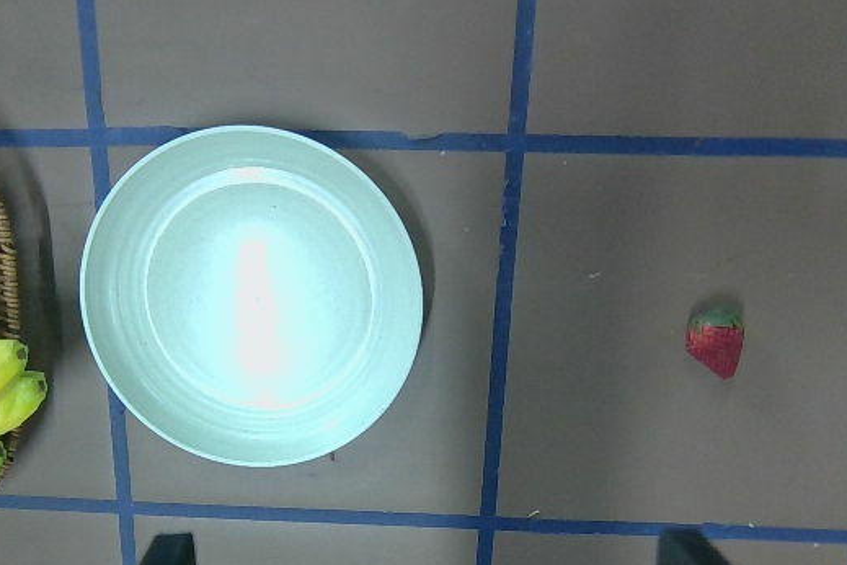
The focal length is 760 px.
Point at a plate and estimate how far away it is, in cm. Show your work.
Pixel: (252, 298)
Opposite edges: (80, 296), (423, 296)
Apparent size = 423 − 80 = 343 px
Physical size ≈ 19.6 cm
Distance = focal length × physical size ÷ apparent size = 760 × 19.6 ÷ 343 = 43.4 cm
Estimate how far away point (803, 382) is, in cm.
45.7
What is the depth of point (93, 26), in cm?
42.1
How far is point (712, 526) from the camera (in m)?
0.488
